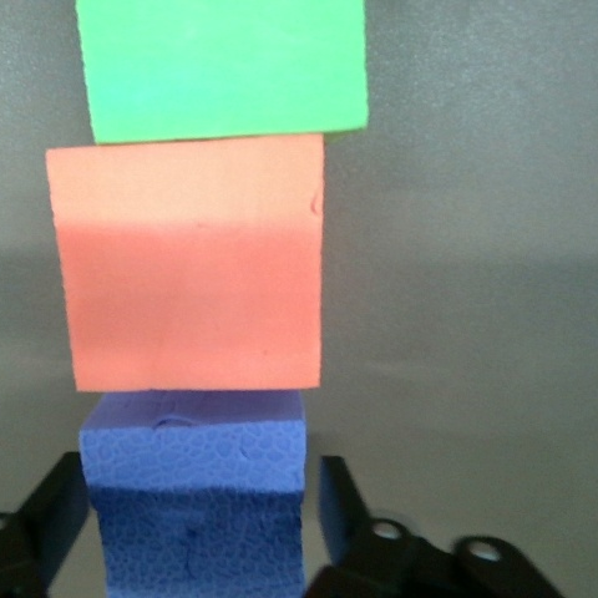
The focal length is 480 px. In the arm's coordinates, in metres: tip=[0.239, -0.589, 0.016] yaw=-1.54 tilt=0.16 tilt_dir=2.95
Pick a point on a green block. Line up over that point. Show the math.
Green block: at (176, 69)
Spot straight below the gripper: (204, 486)
Offset right in the picture ≈ 0.002 m
Offset up in the picture ≈ 0.122 m
Picture right, in the arm's axes = (cos(yaw), sin(yaw)) = (cos(-1.54), sin(-1.54)) = (0.031, -1.000)
Picture up, in the arm's axes = (-sin(yaw), cos(yaw)) = (1.000, 0.031)
Move = offset right × picture right + offset up × picture up = 0.002 × (0.031, -1.000) + 0.122 × (1.000, 0.031) = (0.122, 0.002) m
Target = tip + move = (0.239, -0.589) + (0.122, 0.002) = (0.361, -0.587) m
Length of the move = √(0.122² + 0.002²) = 0.122 m
Lined up to begin with (within 0.02 m)? 0.122 ≥ 0.02, so no
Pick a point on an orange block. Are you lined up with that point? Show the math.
Orange block: at (189, 239)
Spot straight below the gripper: (204, 486)
Offset right in the picture ≈ 0.004 m
Offset up in the picture ≈ 0.088 m
Picture right, in the arm's axes = (cos(yaw), sin(yaw)) = (cos(-1.54), sin(-1.54)) = (0.031, -1.000)
Picture up, in the arm's axes = (-sin(yaw), cos(yaw)) = (1.000, 0.031)
Move = offset right × picture right + offset up × picture up = 0.004 × (0.031, -1.000) + 0.088 × (1.000, 0.031) = (0.088, -0.001) m
Target = tip + move = (0.239, -0.589) + (0.088, -0.001) = (0.327, -0.590) m
Length of the move = √(0.088² + (-0.001)²) = 0.088 m
Lined up (within 0.02 m)? 0.088 ≥ 0.02, so no
